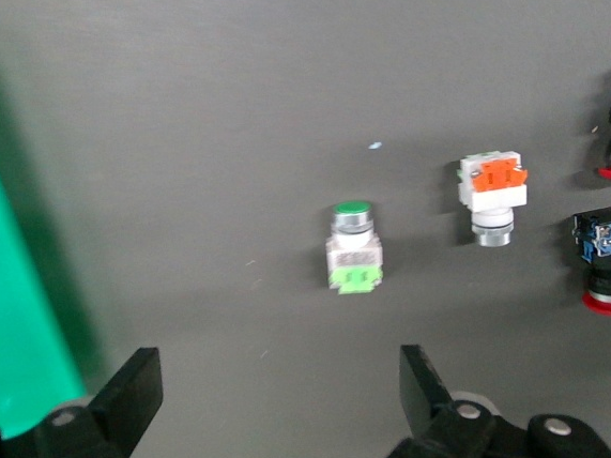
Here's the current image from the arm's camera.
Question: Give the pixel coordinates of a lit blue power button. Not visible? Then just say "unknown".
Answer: unknown

Question: Distance of the green-faced button from the gripper fingertips in metres? Leave out the unit. Not visible? Then just say "unknown".
Answer: 0.146

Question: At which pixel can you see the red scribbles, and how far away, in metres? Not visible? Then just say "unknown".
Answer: unknown

